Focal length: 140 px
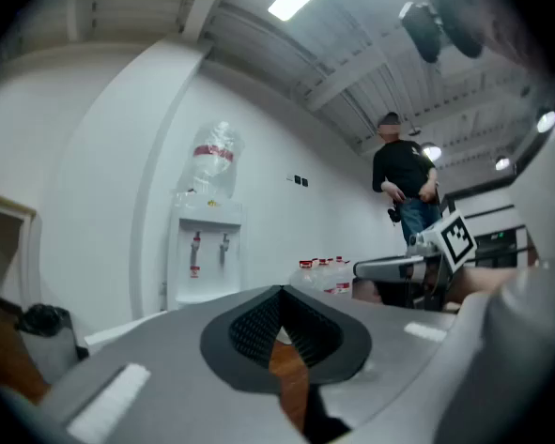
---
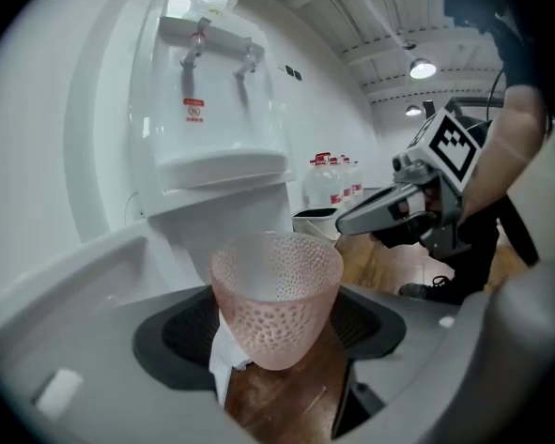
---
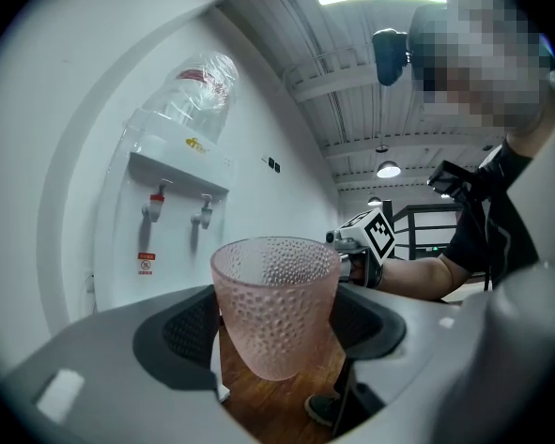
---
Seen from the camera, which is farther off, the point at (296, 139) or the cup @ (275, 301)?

point at (296, 139)

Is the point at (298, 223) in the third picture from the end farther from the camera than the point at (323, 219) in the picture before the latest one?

Yes

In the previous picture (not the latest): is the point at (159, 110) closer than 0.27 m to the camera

Yes

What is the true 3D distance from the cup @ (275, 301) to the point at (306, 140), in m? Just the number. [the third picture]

3.01

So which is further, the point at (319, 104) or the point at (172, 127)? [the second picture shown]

point at (319, 104)

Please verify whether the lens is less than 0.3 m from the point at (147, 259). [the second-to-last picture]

Yes

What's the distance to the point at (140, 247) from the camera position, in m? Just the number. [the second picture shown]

0.13

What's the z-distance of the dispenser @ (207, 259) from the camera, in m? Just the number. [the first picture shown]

0.51

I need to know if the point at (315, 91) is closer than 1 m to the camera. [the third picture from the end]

No

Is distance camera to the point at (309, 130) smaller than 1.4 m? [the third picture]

No

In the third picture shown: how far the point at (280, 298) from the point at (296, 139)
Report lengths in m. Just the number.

2.45

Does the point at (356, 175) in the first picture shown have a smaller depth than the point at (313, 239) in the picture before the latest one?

No

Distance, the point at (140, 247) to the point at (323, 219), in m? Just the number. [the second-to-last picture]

0.69

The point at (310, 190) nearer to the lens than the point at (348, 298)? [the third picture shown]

No

